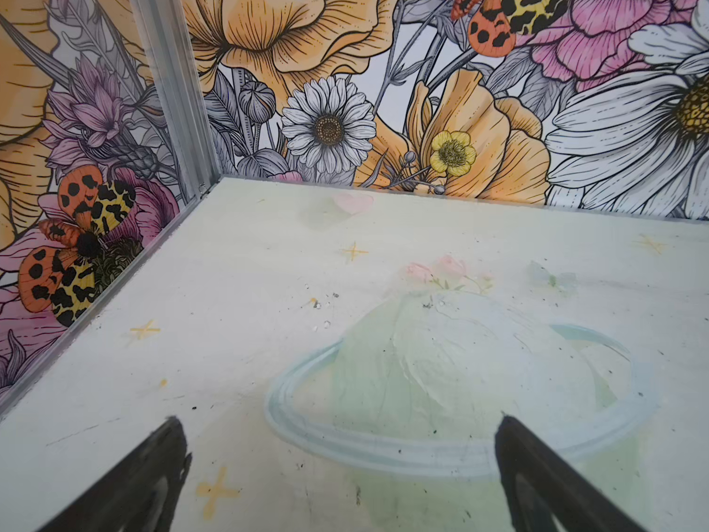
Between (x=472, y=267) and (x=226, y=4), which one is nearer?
(x=472, y=267)

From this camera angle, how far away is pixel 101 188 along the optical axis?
32.2cm

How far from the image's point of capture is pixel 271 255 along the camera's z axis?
0.330 m

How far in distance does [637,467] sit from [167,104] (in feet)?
1.803

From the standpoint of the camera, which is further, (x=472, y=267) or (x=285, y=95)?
(x=285, y=95)

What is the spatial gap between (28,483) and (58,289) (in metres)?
0.177

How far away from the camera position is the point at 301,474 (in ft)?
0.612

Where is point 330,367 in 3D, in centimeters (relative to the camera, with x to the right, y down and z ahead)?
(-1.9, 7.1, 23.8)

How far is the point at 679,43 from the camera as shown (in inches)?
12.96

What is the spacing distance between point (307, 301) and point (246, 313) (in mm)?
54

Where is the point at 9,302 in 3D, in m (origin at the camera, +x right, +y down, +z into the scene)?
(-0.285, 0.029, 0.250)

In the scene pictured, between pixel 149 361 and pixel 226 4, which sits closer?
pixel 149 361

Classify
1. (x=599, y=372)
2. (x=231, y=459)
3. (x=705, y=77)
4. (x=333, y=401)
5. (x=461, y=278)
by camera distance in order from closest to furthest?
1. (x=231, y=459)
2. (x=333, y=401)
3. (x=599, y=372)
4. (x=461, y=278)
5. (x=705, y=77)

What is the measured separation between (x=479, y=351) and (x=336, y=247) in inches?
6.70

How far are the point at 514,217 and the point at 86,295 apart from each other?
0.490m

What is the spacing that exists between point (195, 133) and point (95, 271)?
0.212m

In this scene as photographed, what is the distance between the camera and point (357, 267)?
322 millimetres

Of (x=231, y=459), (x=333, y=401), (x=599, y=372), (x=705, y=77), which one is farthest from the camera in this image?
(x=705, y=77)

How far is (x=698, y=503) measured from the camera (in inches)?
7.37

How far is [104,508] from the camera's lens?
2.46 inches

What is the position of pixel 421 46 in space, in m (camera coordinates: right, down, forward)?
(0.076, -0.235, 0.359)

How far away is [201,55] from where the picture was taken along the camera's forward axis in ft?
1.289

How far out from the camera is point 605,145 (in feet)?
1.298
